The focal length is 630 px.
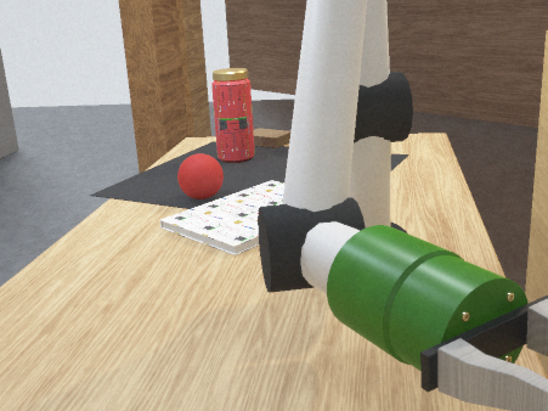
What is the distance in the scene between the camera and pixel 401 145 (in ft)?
3.673

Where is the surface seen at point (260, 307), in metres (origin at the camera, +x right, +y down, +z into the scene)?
(-0.013, 0.094, 0.582)

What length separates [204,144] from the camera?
1.210m

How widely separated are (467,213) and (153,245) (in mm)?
385

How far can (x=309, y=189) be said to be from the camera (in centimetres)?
47.6

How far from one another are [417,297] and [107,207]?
0.613 metres

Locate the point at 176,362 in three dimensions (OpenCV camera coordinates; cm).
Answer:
(-7.8, 12.6, 50.1)

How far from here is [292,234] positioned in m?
0.458

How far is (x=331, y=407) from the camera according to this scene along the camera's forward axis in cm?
44.1

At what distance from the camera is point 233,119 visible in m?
1.031

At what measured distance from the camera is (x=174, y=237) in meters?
0.755

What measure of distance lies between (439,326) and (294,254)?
0.471 ft

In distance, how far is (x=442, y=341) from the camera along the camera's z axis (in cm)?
33.3

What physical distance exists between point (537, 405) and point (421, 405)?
15.3 cm

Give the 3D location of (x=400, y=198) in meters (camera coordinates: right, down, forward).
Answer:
(0.169, -0.009, 0.849)

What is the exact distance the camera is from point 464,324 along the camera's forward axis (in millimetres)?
338
